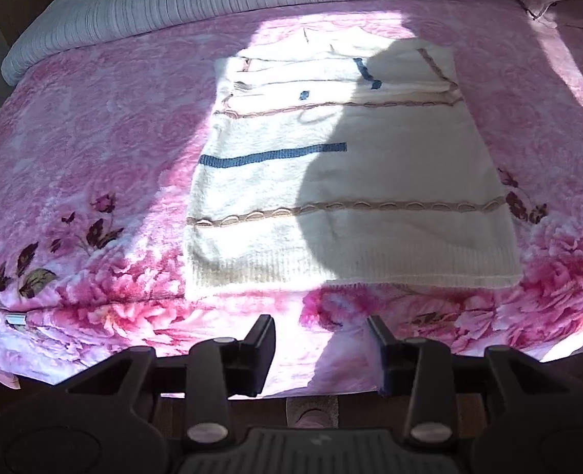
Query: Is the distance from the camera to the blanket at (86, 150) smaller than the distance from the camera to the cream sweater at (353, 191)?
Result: No
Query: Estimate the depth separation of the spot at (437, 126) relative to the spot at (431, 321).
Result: 12.5 cm
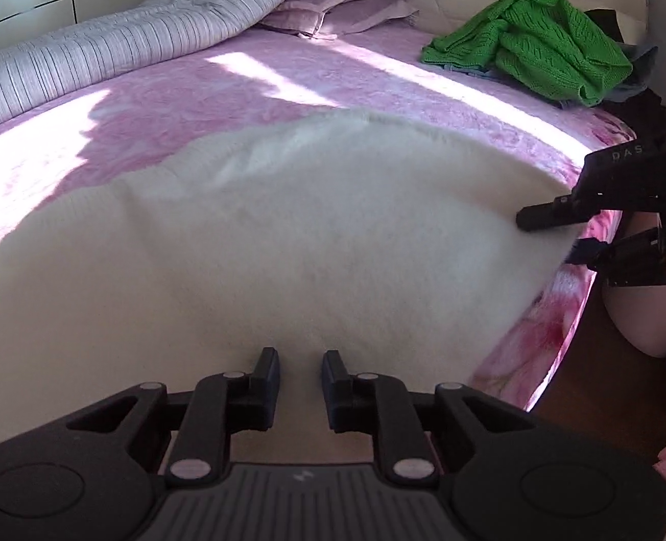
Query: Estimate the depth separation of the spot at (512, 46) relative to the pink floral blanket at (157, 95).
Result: 9.1 cm
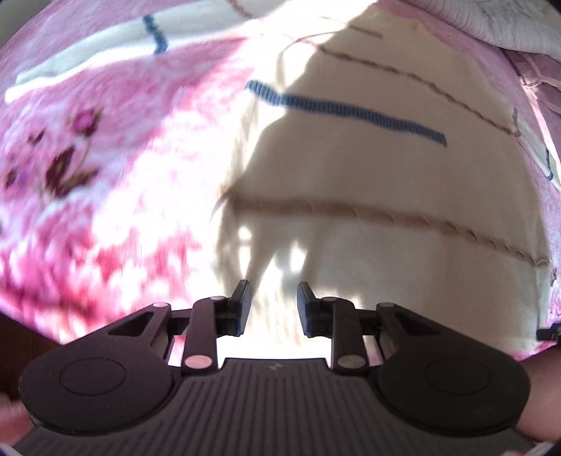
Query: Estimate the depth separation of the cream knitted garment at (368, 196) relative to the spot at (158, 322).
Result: 13.9 cm
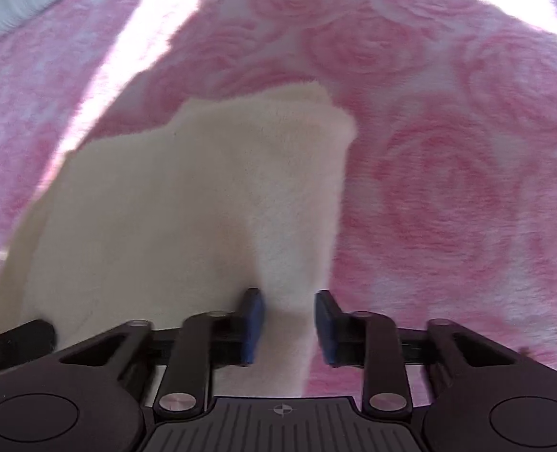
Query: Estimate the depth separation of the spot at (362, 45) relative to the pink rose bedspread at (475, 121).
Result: 4.4 cm
